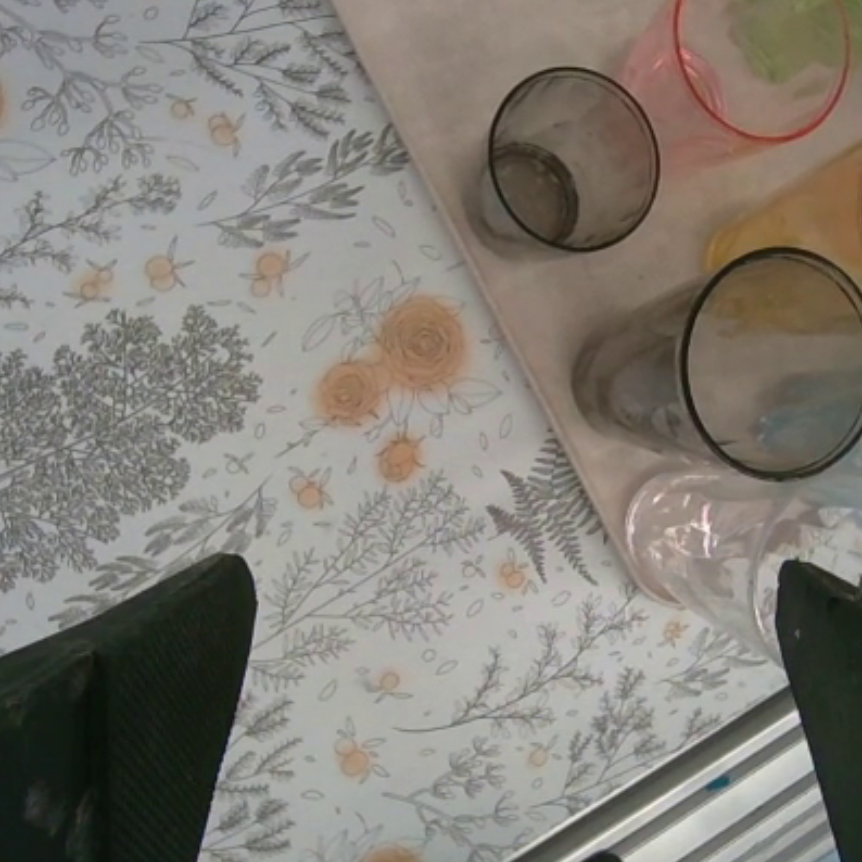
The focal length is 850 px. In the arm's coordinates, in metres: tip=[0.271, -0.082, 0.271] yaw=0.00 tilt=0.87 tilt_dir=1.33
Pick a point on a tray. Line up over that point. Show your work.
Tray: pixel (452, 22)
Going straight down, the gripper lands at: (366, 492)
Error right in the picture ≈ 0.041 m
Error up in the picture ≈ 0.222 m
Picture right, in the arm's axes = (cos(yaw), sin(yaw)) = (cos(0.00), sin(0.00)) = (1.000, 0.000)
Picture up, in the arm's axes = (-sin(yaw), cos(yaw)) = (0.000, 1.000)
Move = error right * picture right + error up * picture up = 0.041 * (1.000, 0.000) + 0.222 * (0.000, 1.000) = (0.041, 0.222) m
New position = tip + move = (0.271, -0.082) + (0.041, 0.222) = (0.312, 0.140) m
Length of the move = sqrt(0.041^2 + 0.222^2) = 0.226 m
Lined up before moving (within 0.02 m)? 0.226 >= 0.02, so no
